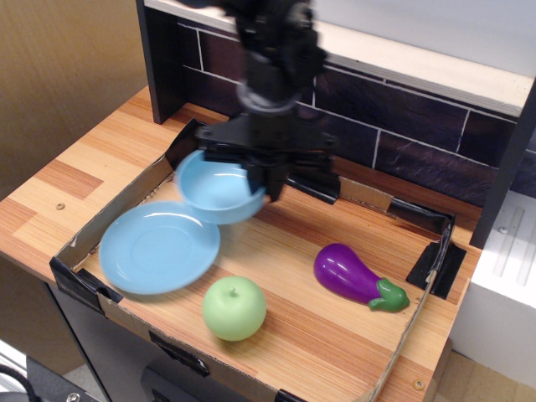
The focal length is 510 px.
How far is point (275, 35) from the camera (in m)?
0.27
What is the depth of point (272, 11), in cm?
25.0
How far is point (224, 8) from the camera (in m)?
0.23
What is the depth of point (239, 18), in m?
0.24
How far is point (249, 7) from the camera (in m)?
0.25
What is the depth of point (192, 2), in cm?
21.1
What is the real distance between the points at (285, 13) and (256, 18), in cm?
2.0
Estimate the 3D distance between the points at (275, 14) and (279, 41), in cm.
2.1
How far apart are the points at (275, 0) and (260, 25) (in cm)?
1.4
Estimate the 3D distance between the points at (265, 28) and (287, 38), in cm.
2.5
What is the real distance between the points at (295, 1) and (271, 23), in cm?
1.8
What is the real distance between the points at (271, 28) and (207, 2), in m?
0.06
